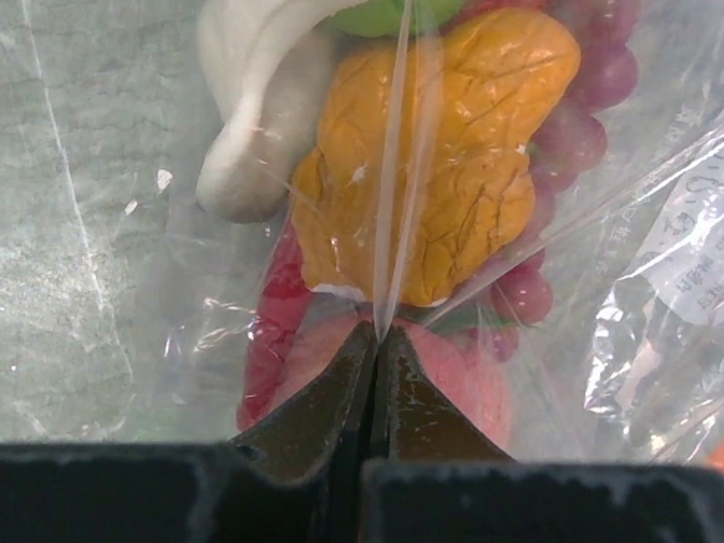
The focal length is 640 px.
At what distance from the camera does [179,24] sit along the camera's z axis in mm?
179

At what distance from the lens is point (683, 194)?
0.773ft

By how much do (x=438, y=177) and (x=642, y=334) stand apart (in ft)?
0.51

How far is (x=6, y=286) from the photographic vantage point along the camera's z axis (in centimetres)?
19.7

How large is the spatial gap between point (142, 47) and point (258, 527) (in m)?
0.17

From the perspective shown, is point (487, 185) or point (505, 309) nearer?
point (487, 185)

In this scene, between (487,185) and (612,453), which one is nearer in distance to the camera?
(487,185)

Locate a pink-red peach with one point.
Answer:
(465, 381)

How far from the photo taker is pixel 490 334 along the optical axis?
22.8 centimetres

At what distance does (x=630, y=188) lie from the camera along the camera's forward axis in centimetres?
23.2

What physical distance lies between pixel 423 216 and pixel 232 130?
5.8cm

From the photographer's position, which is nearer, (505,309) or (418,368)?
(418,368)

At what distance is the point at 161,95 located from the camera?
0.18 metres

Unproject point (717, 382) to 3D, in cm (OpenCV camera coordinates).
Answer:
(16.6, 5.2, 28.5)

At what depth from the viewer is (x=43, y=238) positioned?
0.635ft

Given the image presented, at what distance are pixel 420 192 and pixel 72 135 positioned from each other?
4.02 inches

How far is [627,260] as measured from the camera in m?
0.24

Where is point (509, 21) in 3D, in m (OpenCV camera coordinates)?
(0.035, -0.060, 0.148)
